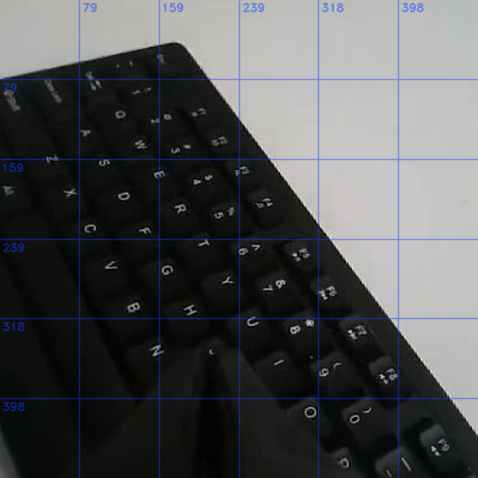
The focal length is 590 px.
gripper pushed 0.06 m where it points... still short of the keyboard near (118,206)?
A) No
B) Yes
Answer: B
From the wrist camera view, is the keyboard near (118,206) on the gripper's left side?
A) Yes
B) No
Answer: A
